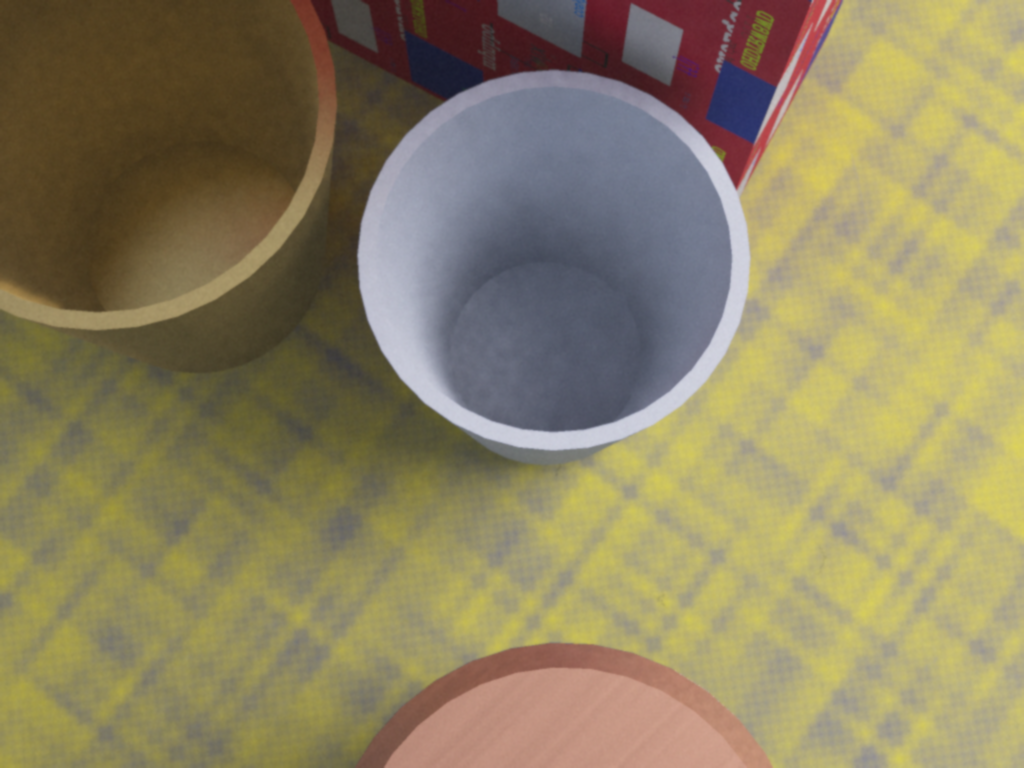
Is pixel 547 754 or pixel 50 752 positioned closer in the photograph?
pixel 547 754

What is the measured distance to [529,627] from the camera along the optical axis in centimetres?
39.3

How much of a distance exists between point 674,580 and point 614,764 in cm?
11.8

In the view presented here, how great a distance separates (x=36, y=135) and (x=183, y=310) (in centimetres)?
8.3

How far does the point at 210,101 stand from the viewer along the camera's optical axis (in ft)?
1.279

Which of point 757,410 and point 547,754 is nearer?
point 547,754

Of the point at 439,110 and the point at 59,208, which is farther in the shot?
the point at 59,208

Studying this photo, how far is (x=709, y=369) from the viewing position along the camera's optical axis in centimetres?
31.5

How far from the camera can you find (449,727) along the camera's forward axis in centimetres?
28.1

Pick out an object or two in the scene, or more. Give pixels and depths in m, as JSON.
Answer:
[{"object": "cup", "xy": [553, 263], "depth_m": 0.404}]

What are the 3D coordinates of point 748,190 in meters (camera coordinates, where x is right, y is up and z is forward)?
(0.053, 0.043, 0.411)

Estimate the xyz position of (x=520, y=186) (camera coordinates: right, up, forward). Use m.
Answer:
(0.002, 0.039, 0.364)

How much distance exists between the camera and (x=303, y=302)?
388mm

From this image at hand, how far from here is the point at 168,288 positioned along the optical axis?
1.321ft

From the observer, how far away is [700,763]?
0.279 m

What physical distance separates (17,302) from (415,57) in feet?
0.400

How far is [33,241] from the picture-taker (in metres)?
0.371

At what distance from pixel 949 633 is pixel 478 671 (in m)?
0.147
